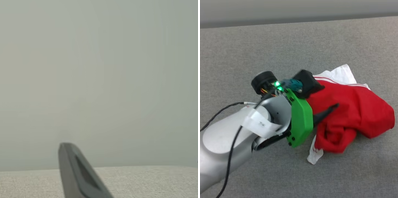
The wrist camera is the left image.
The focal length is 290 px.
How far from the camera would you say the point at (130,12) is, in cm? 57.8 centimeters
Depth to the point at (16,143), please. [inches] 24.3 inches
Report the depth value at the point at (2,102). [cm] 58.2 centimeters
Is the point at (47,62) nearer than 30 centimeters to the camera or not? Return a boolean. false
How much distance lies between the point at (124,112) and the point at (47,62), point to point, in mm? 190 millimeters
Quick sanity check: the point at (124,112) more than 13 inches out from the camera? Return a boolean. true
